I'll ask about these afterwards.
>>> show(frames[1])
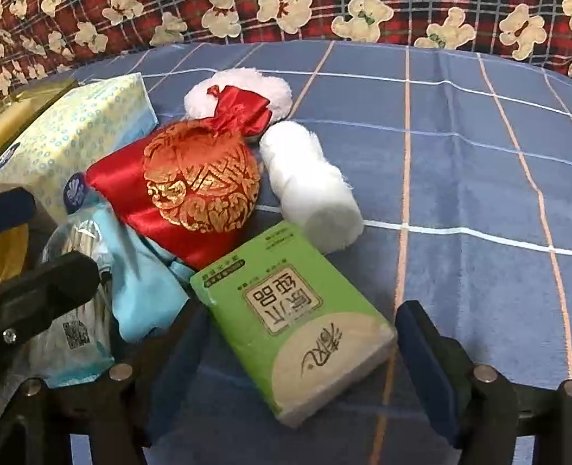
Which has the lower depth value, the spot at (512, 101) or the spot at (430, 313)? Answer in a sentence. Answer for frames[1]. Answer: The spot at (512, 101) and the spot at (430, 313) differ in depth, and the closer of them is the spot at (430, 313).
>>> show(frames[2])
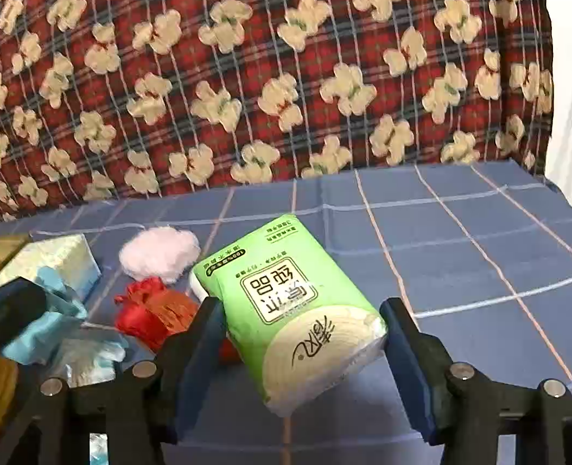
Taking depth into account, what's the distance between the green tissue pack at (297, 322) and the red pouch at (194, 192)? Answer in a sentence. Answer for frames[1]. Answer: The direct distance between the green tissue pack at (297, 322) and the red pouch at (194, 192) works out to 73 millimeters.
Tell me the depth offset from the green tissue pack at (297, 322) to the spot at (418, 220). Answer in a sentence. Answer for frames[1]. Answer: From the camera, the spot at (418, 220) is more distant than the green tissue pack at (297, 322) by 56 millimeters.
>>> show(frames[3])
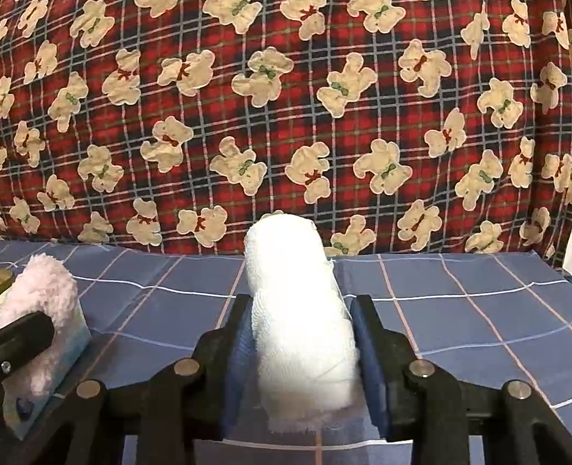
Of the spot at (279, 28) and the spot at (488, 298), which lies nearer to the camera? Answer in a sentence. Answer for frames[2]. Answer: Measured from the camera, the closer of the spot at (279, 28) and the spot at (488, 298) is the spot at (488, 298).
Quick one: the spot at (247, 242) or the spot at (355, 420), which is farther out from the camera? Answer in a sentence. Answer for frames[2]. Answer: Of the spot at (355, 420) and the spot at (247, 242), the one farther from the camera is the spot at (355, 420).
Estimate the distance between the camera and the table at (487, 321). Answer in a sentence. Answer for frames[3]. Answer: The z-distance from the camera to the table at (487, 321) is 286 millimeters.
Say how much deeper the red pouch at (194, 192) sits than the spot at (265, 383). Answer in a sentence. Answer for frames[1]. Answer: With the spot at (265, 383) set to zero depth, the red pouch at (194, 192) sits at 44 millimeters.
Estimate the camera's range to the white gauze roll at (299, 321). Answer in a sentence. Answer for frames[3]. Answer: Along the camera's viewing axis, the white gauze roll at (299, 321) is 103 millimeters out.
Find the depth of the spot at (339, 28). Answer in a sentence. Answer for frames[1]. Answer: The camera's distance to the spot at (339, 28) comes out to 356 millimeters.
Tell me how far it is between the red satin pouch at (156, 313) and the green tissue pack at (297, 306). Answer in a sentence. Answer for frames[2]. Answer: The actual distance between the red satin pouch at (156, 313) and the green tissue pack at (297, 306) is close to 123 millimeters.
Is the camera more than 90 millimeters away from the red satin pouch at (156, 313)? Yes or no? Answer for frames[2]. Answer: Yes.
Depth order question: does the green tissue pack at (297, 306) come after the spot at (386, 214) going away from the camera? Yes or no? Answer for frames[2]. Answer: No.
